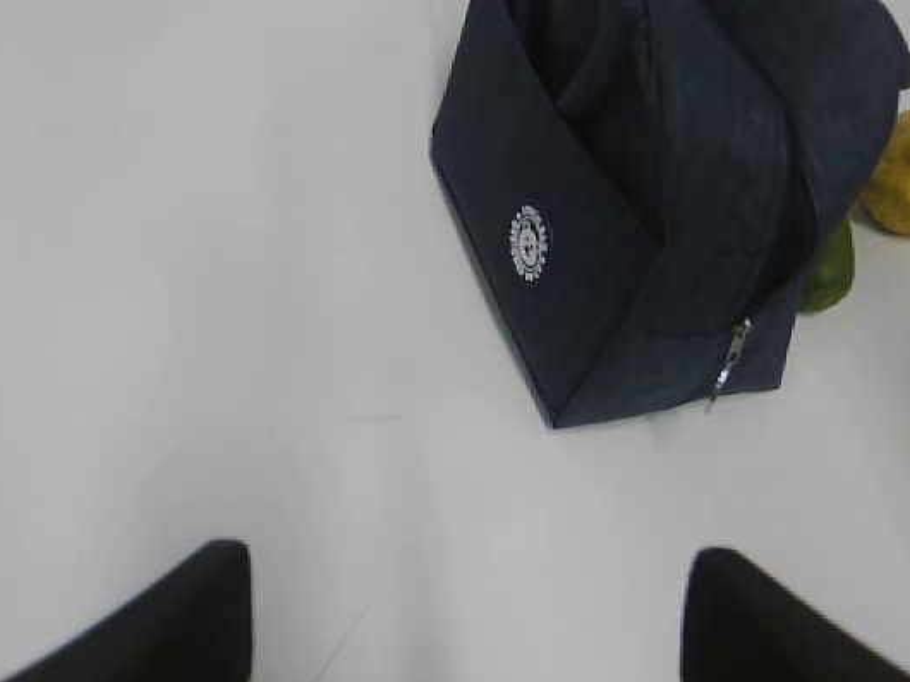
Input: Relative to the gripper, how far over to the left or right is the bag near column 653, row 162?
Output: 4.2 centimeters to the right
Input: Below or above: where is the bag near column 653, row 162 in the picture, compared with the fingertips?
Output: Above
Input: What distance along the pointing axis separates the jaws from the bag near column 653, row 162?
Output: Roughly 9.7 centimeters
